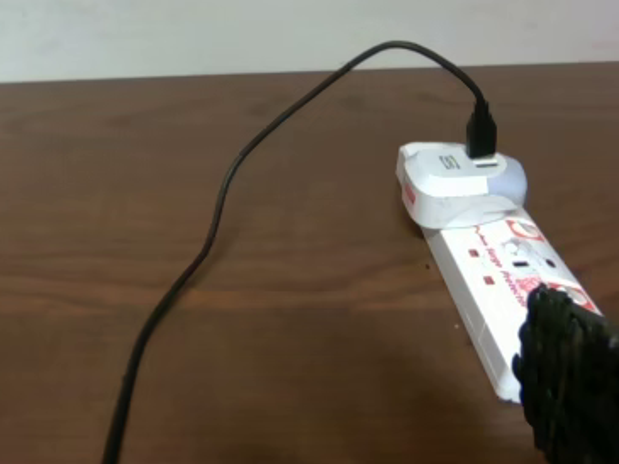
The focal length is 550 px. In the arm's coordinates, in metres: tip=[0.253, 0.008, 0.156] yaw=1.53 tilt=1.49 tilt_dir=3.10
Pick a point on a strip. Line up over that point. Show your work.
Strip: at (502, 280)
Spot straight below the gripper: below the picture
Offset right in the picture ≈ 0.137 m
Offset up in the picture ≈ 0.159 m
Picture right, in the arm's axes = (cos(yaw), sin(yaw)) = (cos(1.53), sin(1.53)) = (0.041, 0.999)
Picture up, in the arm's axes = (-sin(yaw), cos(yaw)) = (-0.999, 0.041)
Move = offset right · picture right + offset up · picture up = 0.137 · (0.041, 0.999) + 0.159 · (-0.999, 0.041) = (-0.153, 0.143) m
Goal = tip + move = (0.253, 0.008) + (-0.153, 0.143) = (0.100, 0.151) m
Distance to move = √((-0.153)² + 0.143²) = 0.209 m
Lined up already (within 0.02 m)? 0.209 ≥ 0.02, so no
